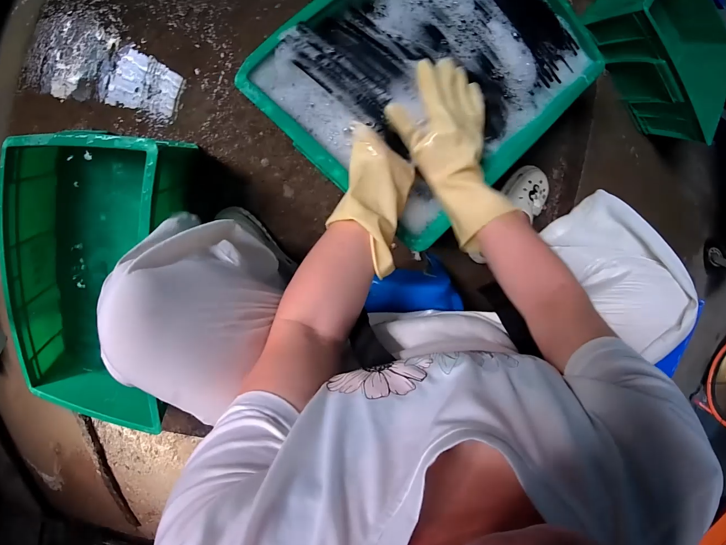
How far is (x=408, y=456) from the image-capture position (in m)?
0.188

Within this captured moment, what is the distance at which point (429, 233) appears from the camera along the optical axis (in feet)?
1.569

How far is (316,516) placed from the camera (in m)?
0.145

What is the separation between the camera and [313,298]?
0.324 m

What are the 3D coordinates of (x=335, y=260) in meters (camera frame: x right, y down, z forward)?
(-0.027, -0.012, 0.340)

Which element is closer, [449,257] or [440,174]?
[440,174]

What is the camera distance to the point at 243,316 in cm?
30.0

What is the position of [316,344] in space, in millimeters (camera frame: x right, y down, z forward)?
(-43, 65, 306)

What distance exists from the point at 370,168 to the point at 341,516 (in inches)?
13.91

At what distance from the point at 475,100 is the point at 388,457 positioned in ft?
1.515

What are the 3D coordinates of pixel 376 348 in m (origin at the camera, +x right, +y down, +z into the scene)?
(0.013, 0.074, 0.326)

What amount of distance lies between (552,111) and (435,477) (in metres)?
0.540

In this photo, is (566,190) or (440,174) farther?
(566,190)

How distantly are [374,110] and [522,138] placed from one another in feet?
0.778

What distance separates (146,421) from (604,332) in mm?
720

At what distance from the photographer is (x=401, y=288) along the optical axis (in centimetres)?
54.2

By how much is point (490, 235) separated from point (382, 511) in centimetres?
32.7

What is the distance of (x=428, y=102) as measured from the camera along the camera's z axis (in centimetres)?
40.6

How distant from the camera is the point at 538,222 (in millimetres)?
726

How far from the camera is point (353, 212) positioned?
35.8 cm
